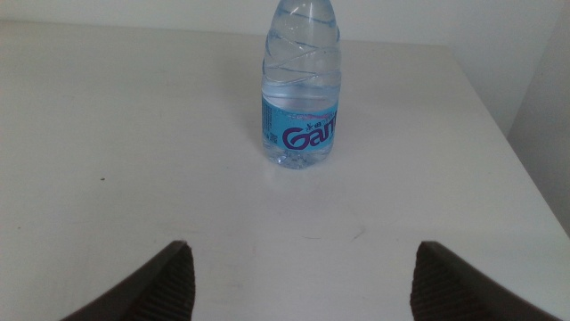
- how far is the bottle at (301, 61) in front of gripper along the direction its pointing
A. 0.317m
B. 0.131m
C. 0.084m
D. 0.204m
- D
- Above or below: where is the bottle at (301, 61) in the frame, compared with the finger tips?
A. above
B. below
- A
